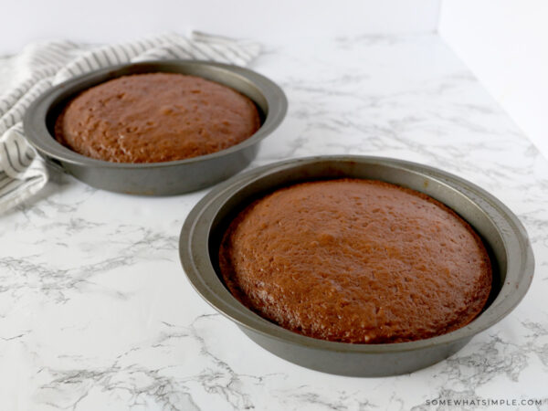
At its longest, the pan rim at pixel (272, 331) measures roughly 250 mm.
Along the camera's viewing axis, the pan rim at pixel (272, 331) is 590 mm out.
